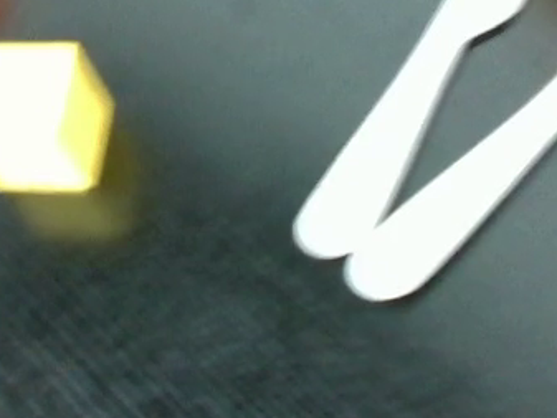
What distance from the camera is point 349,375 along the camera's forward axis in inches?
11.62

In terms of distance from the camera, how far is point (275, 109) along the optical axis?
1.144ft

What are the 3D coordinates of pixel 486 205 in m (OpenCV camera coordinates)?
(0.065, -0.001, 0.314)

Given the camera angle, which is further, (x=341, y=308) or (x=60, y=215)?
(x=60, y=215)

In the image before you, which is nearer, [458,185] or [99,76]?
[458,185]

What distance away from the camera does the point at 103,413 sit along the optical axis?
0.302 m

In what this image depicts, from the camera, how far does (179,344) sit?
30.9 cm

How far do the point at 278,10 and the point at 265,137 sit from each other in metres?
0.055

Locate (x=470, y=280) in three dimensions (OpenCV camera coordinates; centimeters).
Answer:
(5.8, 2.2, 30.4)

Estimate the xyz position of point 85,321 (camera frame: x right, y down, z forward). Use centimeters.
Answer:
(-6.2, 3.6, 31.9)

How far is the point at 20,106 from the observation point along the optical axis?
32.3 cm

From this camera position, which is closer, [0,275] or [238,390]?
[238,390]

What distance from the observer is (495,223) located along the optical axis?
0.313 metres

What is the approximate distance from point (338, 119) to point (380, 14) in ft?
0.153

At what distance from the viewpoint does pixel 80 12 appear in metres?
0.386

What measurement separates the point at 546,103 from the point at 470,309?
7.7cm

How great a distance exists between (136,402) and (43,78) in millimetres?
109

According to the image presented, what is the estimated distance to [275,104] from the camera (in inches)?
13.77

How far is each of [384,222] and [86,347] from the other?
10.3 cm

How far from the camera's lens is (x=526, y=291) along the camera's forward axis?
300mm

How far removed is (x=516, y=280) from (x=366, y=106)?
8.1cm
